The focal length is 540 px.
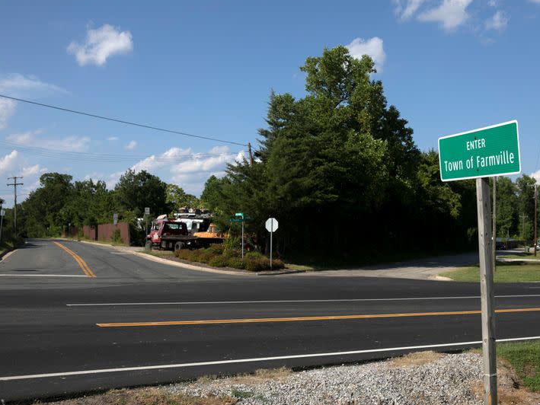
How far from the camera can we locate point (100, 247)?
50912mm

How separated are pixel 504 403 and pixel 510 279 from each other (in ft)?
75.8

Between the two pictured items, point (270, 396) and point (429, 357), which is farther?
point (429, 357)

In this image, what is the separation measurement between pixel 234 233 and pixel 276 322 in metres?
24.5

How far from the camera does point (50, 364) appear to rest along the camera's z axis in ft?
24.8

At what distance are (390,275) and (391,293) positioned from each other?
1214 centimetres

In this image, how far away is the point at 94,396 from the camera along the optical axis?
19.8 ft

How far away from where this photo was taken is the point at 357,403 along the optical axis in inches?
232

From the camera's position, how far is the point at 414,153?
43614 millimetres

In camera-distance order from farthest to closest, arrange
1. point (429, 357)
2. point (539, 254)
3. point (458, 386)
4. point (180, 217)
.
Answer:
point (539, 254)
point (180, 217)
point (429, 357)
point (458, 386)

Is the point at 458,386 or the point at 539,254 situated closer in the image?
the point at 458,386

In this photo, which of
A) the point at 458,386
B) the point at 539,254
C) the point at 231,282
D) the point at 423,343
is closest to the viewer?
the point at 458,386

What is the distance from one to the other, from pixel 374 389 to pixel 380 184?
105 feet

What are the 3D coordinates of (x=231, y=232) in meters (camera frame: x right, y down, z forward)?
(-2.52, 1.99, 35.86)

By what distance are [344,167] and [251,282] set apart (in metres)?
14.9

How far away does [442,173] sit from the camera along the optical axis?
5.44m

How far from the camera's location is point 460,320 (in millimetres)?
12500

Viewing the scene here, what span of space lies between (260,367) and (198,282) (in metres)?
13.7

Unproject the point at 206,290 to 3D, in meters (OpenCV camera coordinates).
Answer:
(-2.13, 2.94, 18.10)

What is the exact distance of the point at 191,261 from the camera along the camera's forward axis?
3293cm

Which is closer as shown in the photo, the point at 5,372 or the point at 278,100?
the point at 5,372

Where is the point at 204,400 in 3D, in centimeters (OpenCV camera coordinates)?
(-69, 209, 572)

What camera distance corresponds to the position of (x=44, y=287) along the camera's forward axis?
17913 millimetres
